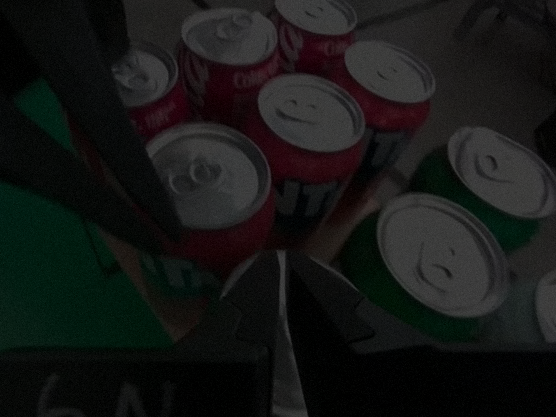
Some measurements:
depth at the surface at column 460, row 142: 19 cm
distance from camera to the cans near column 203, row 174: 15 cm
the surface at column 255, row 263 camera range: 9 cm
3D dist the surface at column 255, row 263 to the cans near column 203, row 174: 7 cm
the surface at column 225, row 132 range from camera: 16 cm
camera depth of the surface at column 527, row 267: 161 cm
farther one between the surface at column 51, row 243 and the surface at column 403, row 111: the surface at column 51, row 243
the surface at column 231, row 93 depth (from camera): 20 cm
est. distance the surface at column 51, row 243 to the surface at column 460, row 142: 40 cm
